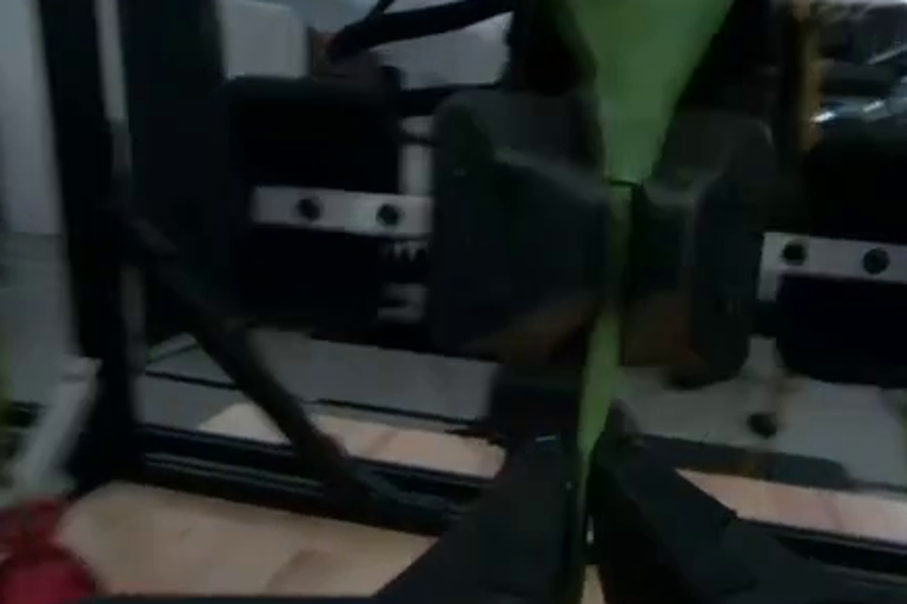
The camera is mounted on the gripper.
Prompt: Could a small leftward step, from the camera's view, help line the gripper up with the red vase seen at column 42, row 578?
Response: Yes.

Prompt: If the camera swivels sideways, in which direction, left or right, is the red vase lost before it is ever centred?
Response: Right.

